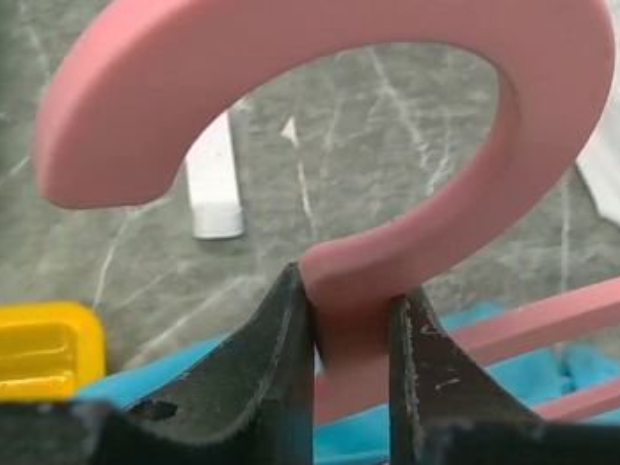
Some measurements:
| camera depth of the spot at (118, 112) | 3 in. |
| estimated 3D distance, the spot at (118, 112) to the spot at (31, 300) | 14 in. |
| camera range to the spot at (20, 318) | 13 in. |
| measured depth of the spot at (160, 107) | 3 in. |
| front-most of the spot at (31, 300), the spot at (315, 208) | The spot at (31, 300). |
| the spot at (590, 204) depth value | 20 in. |
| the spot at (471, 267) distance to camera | 18 in. |
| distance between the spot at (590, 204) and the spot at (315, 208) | 8 in. |
